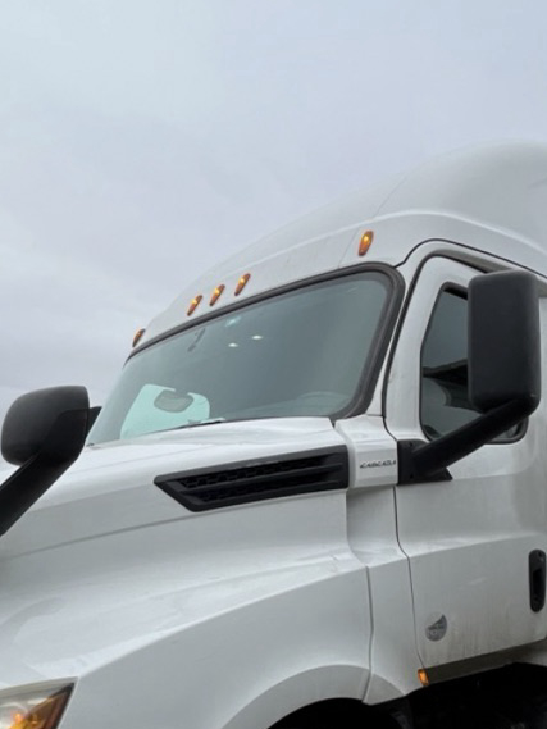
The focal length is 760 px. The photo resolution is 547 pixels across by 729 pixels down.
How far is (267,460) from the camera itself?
2035mm

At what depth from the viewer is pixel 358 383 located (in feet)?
8.18

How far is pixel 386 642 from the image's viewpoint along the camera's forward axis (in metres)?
2.08

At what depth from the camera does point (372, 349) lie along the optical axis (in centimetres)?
255

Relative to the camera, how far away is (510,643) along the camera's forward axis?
8.79 feet

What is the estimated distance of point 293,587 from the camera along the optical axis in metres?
1.83

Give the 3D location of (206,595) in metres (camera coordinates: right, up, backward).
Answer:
(-0.15, -0.54, -1.69)

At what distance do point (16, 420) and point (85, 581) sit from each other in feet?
1.42

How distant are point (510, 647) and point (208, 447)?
4.81ft

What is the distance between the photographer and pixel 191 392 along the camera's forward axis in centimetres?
288

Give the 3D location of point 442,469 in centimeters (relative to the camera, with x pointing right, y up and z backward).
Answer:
(54, -35, -247)

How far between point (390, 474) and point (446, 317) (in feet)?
2.51

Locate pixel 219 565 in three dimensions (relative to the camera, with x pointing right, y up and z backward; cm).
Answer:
(-14, -51, -185)

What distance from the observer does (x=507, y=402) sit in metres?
2.18

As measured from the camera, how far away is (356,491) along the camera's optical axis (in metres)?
2.24

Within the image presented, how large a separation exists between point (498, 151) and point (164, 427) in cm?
179

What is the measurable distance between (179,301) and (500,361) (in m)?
1.79
